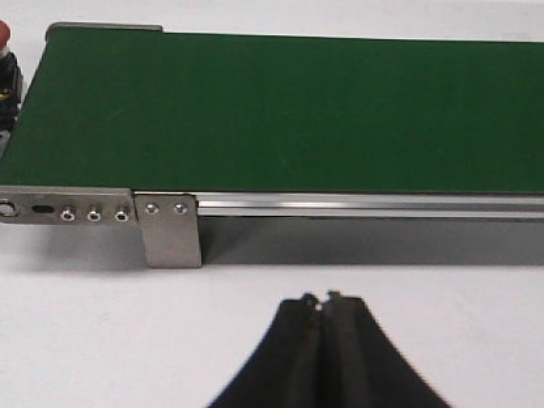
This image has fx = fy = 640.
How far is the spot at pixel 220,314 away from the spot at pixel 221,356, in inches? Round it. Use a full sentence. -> The vector from the spot at pixel 220,314 to the spot at pixel 221,356 has a length of 1 inch.
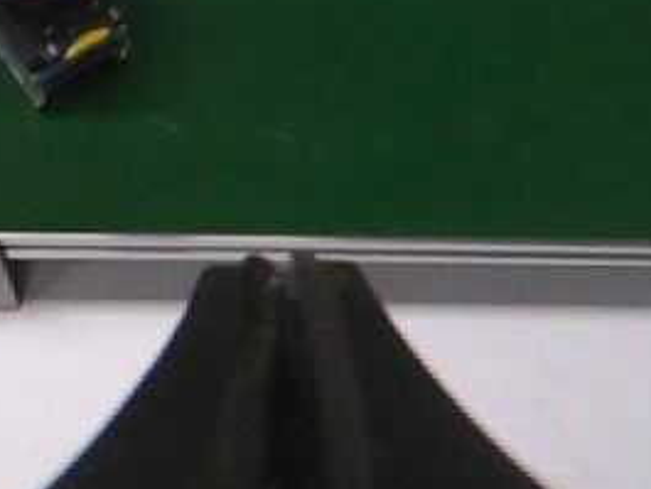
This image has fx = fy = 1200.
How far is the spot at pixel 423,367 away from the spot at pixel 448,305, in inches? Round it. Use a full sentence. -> The vector from the spot at pixel 423,367 to the spot at pixel 448,305 has a length of 12 inches.
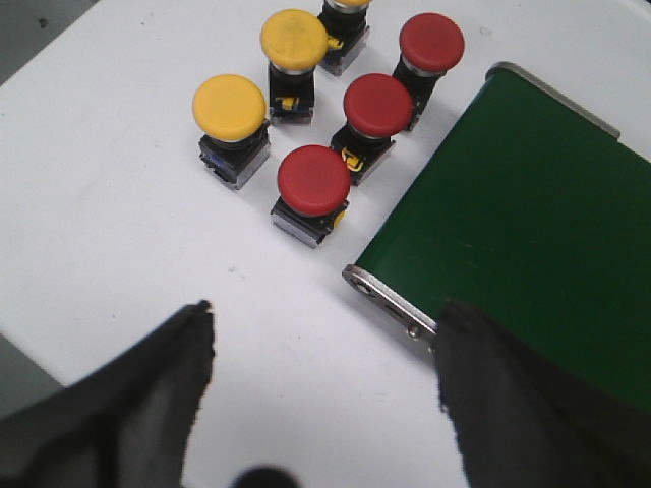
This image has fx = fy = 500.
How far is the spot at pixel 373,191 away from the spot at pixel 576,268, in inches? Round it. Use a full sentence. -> The vector from the spot at pixel 373,191 to the spot at pixel 576,268 has a length of 5 inches.
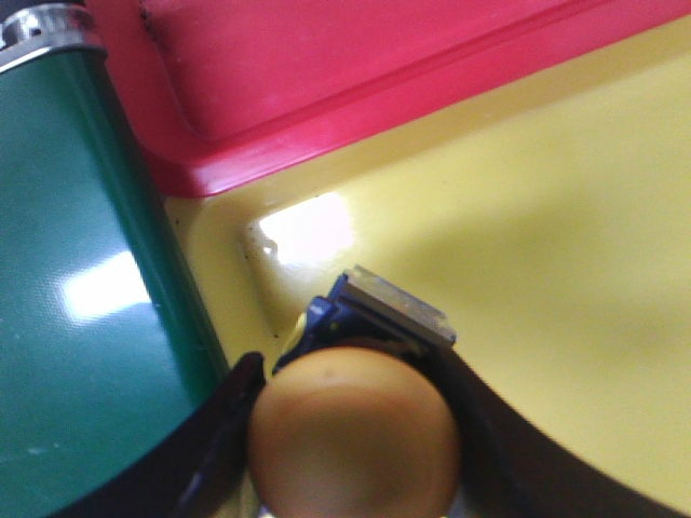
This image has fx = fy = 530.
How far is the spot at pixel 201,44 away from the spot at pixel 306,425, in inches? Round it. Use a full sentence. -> The vector from the spot at pixel 201,44 to the spot at pixel 306,425 has a length of 7 inches.
